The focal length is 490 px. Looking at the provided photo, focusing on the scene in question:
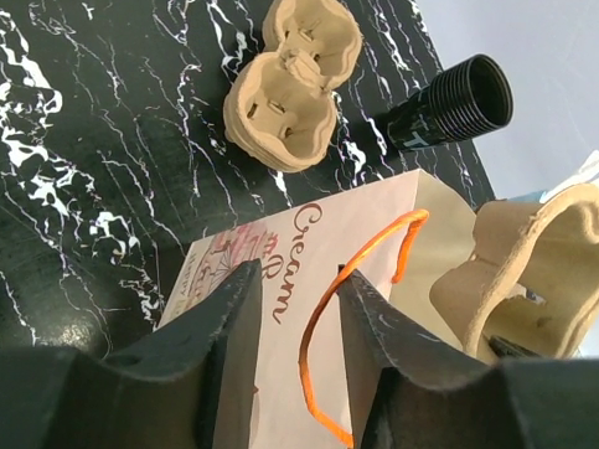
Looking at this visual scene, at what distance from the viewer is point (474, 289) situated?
211mm

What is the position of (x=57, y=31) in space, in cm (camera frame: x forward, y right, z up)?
(42.2, -21.2, 16.9)

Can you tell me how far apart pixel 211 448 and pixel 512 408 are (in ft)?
0.148

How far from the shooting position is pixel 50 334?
14.92 inches

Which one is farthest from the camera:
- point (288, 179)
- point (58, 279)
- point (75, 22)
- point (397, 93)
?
point (397, 93)

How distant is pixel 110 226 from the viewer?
42.0cm

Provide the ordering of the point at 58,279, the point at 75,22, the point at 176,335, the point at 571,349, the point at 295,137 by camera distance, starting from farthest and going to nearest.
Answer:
the point at 295,137 → the point at 75,22 → the point at 58,279 → the point at 571,349 → the point at 176,335

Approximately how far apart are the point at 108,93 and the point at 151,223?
125mm

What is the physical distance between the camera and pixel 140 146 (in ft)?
1.468

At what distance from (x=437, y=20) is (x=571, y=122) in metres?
0.258

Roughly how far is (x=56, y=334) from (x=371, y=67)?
50.0cm

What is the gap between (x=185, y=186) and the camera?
466 millimetres

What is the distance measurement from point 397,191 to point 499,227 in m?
0.055

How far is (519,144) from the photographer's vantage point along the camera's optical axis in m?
0.777

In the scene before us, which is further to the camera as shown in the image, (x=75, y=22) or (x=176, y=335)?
(x=75, y=22)

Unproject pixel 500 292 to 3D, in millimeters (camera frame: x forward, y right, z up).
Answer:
(193, 81, -27)

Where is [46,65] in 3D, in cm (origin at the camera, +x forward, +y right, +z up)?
(41.1, -21.6, 13.6)

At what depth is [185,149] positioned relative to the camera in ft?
1.552

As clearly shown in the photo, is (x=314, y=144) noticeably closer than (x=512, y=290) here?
No

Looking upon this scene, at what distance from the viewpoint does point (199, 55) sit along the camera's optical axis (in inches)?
19.73

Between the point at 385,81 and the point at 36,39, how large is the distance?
0.431 metres

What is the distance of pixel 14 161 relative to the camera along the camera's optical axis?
0.385 m

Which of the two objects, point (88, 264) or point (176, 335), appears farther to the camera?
point (88, 264)
